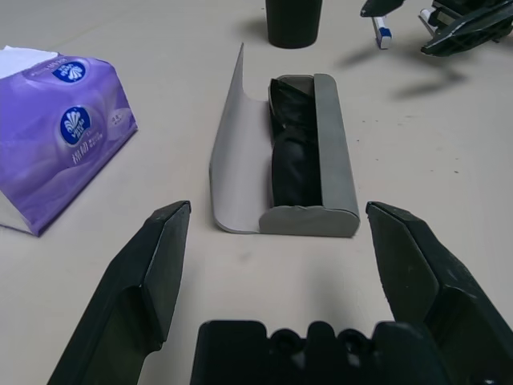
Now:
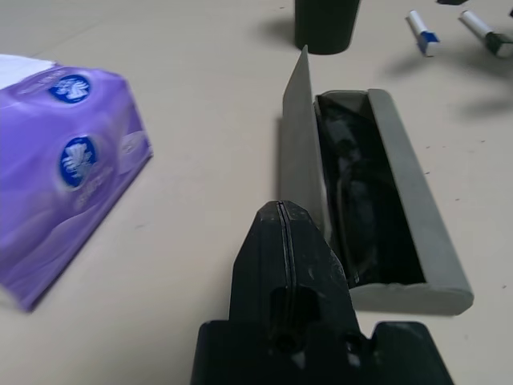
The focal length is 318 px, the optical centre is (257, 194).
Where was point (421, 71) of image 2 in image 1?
[373, 61]
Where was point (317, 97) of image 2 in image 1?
[272, 80]
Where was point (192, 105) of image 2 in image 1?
[174, 91]
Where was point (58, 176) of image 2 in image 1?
[59, 133]
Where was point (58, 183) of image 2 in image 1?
[60, 139]
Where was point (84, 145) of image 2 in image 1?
[78, 113]
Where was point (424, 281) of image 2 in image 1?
[321, 204]
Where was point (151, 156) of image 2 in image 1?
[136, 130]
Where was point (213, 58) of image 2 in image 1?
[196, 52]
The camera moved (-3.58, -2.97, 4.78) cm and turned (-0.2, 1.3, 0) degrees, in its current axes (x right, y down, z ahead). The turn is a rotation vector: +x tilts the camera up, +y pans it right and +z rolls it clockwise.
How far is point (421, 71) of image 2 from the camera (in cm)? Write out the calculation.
Same point in image 1: (373, 61)
Lens distortion: small
With the camera's turn undone = (373, 61) rotated by (0.2, -1.3, 0) degrees = (365, 61)
Shift in x = 365 - 421 = -56 px
Pixels from centre = 365 - 257 = 108 px
Depth = (focal length * move right - pixels from centre * move ahead) / shift = (318 * (-3.58) - 108 * 4.78) / (-56) = (-1138.44 - 516.24) / (-56) = -1654.68 / (-56) = 29.5 cm
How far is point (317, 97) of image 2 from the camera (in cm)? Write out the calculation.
Same point in image 1: (272, 80)
Lens distortion: small
With the camera's turn undone = (272, 80) rotated by (0.2, -1.3, 0) degrees = (265, 79)
Shift in x = 265 - 317 = -52 px
Pixels from centre = 265 - 257 = 8 px
Depth = (focal length * move right - pixels from centre * move ahead) / shift = (318 * (-3.58) - 8 * 4.78) / (-52) = (-1138.44 - 38.24) / (-52) = -1176.68 / (-52) = 22.6 cm
